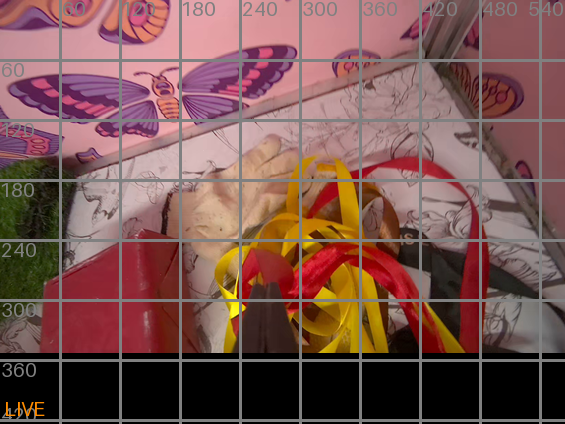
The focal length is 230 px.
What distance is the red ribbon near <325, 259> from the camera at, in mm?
The depth of the red ribbon near <325, 259> is 233mm.

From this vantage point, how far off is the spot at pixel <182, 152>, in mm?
The picture puts the spot at pixel <182, 152> at a depth of 361mm.

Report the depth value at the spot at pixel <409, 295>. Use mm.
From the lens, the spot at pixel <409, 295> is about 231mm away.

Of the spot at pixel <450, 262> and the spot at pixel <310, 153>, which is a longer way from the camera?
Between the spot at pixel <450, 262> and the spot at pixel <310, 153>, the greater distance from the camera belongs to the spot at pixel <310, 153>.

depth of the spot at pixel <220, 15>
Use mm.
The depth of the spot at pixel <220, 15> is 253mm.

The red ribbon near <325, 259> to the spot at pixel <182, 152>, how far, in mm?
A string stretched from the red ribbon near <325, 259> to the spot at pixel <182, 152> would measure 264mm.

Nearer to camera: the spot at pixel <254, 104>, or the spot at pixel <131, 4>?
Between the spot at pixel <254, 104> and the spot at pixel <131, 4>, the one closer to the camera is the spot at pixel <131, 4>.

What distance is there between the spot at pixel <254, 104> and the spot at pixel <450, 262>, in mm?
Going straight from the spot at pixel <254, 104> to the spot at pixel <450, 262> covers 313mm.

